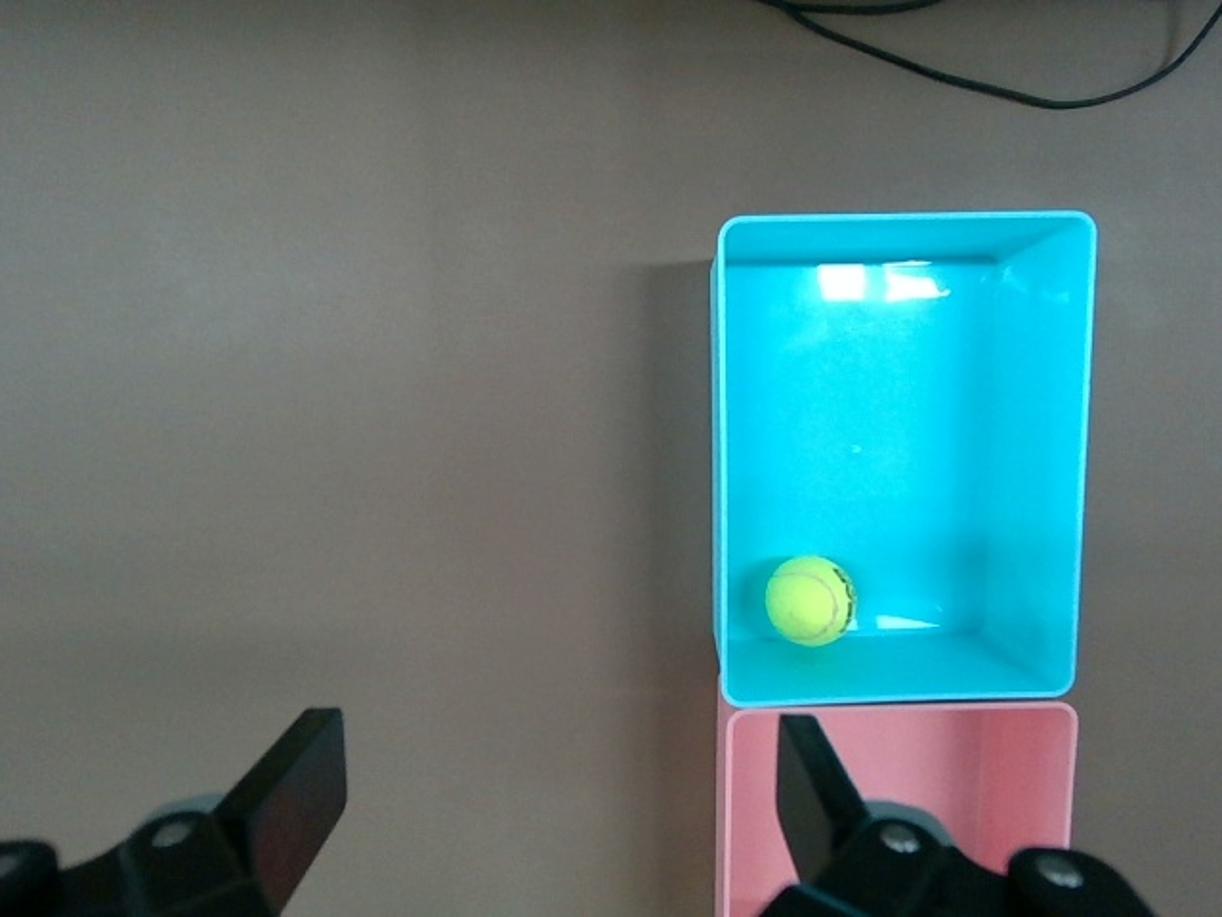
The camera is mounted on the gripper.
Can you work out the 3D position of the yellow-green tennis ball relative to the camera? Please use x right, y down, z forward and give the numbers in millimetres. (142, 101, 534)
